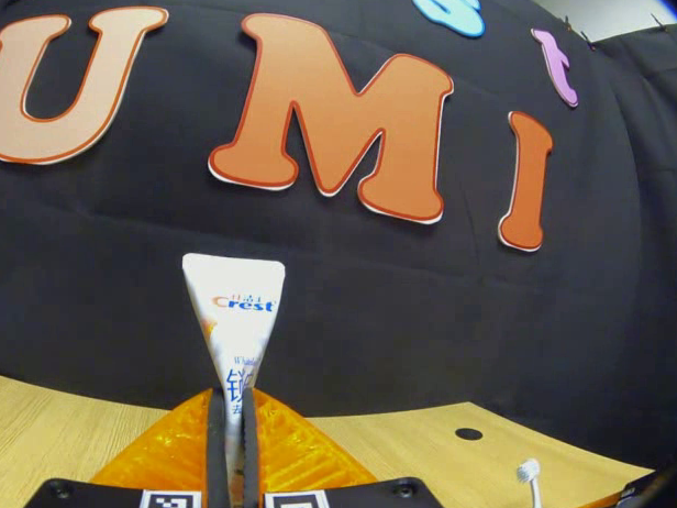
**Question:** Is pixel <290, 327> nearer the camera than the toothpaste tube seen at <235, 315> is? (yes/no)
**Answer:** no

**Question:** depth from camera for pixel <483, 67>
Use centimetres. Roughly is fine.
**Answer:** 66 centimetres

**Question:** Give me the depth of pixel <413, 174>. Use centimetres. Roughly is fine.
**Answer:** 58 centimetres

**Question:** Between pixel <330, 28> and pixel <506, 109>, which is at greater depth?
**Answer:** pixel <506, 109>

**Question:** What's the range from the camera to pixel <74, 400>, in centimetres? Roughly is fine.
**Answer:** 40 centimetres

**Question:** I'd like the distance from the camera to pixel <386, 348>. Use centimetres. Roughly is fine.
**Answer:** 59 centimetres

